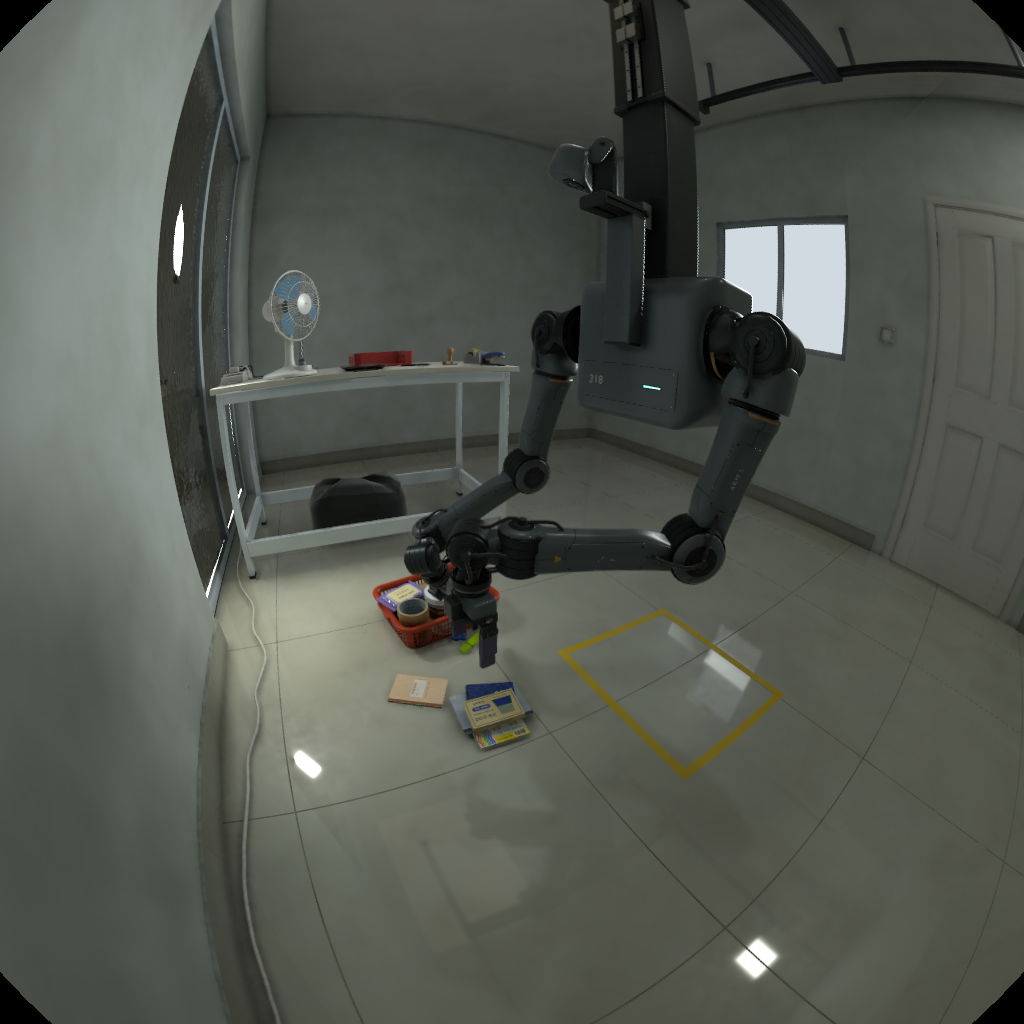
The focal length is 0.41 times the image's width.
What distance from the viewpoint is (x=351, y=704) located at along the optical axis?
91.4cm

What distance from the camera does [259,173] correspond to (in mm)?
1795

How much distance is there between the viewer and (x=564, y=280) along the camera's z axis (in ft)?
10.53

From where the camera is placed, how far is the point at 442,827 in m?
0.63

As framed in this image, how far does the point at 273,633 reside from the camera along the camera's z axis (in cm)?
112.7

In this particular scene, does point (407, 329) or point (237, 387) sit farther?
point (407, 329)

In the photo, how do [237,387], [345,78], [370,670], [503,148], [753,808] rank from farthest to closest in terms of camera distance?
[503,148]
[345,78]
[237,387]
[370,670]
[753,808]

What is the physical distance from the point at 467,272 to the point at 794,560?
291.9 centimetres

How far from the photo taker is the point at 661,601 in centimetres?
138.9

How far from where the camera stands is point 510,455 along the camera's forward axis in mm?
1012

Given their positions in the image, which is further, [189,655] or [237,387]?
[237,387]

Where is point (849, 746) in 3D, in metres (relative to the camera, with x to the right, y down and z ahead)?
(0.881, 0.612, 0.703)

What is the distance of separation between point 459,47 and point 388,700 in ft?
10.23

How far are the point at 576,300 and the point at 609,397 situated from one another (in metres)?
3.11

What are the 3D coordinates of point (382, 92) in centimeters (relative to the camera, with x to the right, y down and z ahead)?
(-86.8, -281.1, 165.7)

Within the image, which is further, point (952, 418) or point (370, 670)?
point (952, 418)

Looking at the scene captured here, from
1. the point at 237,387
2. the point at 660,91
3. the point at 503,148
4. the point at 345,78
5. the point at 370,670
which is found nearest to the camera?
the point at 660,91

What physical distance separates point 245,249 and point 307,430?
137.2cm

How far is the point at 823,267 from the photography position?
1.67 metres

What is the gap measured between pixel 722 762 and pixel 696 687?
26.0 cm

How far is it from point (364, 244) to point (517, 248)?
1235 millimetres

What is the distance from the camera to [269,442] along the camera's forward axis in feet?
8.49

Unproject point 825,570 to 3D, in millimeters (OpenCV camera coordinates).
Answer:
(1486, 277, 1564)
